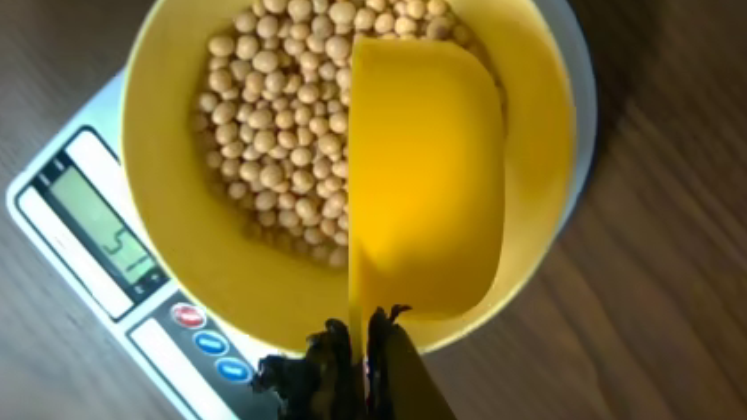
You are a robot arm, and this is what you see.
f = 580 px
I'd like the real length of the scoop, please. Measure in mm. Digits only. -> 54
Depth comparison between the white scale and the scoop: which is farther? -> white scale
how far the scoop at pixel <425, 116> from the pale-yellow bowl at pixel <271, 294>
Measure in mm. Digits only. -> 93
